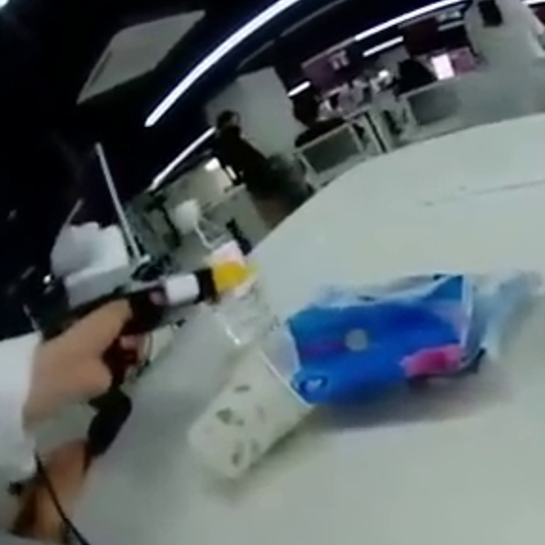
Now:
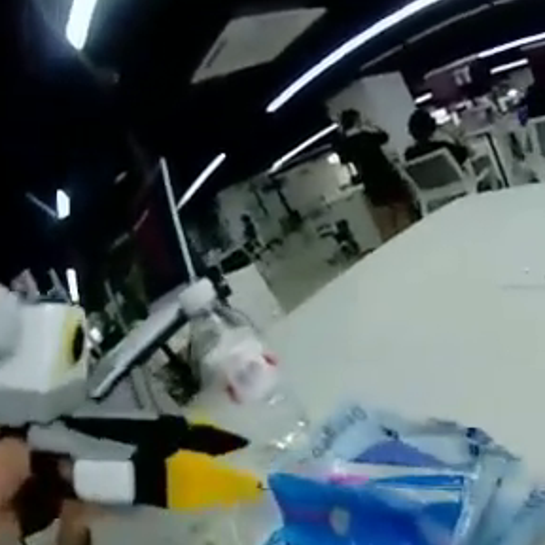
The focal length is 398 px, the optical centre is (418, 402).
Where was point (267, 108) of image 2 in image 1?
[146, 123]
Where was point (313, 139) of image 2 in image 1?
[192, 146]
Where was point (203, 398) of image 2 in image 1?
[156, 364]
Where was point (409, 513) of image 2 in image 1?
[420, 305]
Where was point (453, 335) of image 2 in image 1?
[393, 240]
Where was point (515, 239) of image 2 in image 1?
[422, 176]
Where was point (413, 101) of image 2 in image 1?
[287, 94]
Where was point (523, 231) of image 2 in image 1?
[427, 171]
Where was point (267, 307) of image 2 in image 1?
hidden
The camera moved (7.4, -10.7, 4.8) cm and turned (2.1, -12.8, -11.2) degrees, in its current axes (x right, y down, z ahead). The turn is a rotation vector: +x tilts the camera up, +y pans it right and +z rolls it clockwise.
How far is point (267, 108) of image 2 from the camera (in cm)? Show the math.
Same point in image 1: (146, 123)
Lens distortion: too large to triangulate
Estimated depth ≈ 398.7 cm
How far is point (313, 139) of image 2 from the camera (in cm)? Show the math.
Same point in image 1: (192, 146)
Lens distortion: too large to triangulate
Estimated depth ≈ 472.3 cm
